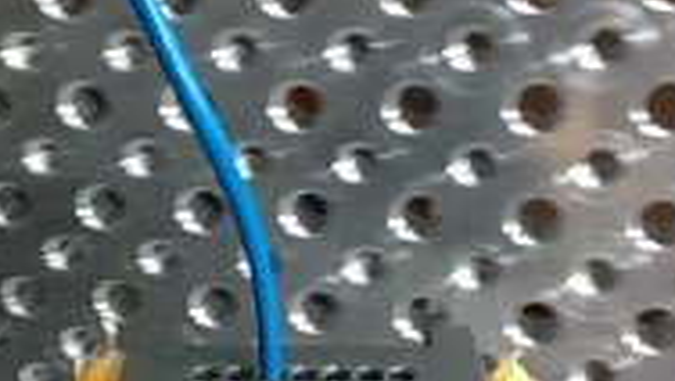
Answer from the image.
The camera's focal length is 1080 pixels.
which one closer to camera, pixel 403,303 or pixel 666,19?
Pixel 666,19 sits closer.
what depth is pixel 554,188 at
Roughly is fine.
I'd say 7 inches.
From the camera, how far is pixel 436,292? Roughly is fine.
Approximately 8 inches.
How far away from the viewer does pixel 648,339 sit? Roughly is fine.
Approximately 8 inches.
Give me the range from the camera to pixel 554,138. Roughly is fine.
7 inches or so.
